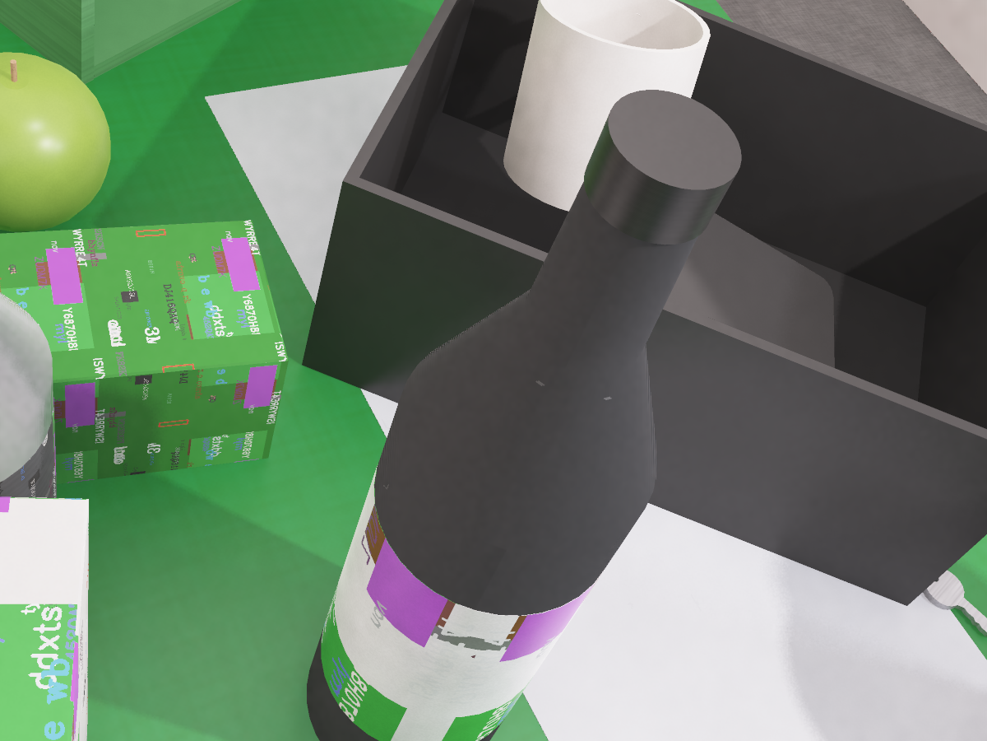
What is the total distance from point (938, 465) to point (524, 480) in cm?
25.6

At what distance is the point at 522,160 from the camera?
0.560 meters

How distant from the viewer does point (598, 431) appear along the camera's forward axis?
0.321 meters

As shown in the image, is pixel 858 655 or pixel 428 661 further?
pixel 858 655

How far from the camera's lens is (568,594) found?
366 mm

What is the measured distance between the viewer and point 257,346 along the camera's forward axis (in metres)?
0.497

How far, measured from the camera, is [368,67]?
2.363ft

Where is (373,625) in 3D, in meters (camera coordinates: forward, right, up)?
(0.400, -0.037, -0.080)

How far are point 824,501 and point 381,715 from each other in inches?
8.84

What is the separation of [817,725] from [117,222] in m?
0.391

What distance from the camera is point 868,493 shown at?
540 millimetres

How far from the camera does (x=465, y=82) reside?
68.8 centimetres

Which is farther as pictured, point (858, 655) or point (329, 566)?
point (858, 655)

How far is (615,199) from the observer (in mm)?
271

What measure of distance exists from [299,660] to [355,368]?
138mm

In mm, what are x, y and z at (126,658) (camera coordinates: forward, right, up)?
(485, -139, -109)

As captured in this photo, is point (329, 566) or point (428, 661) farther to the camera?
point (329, 566)
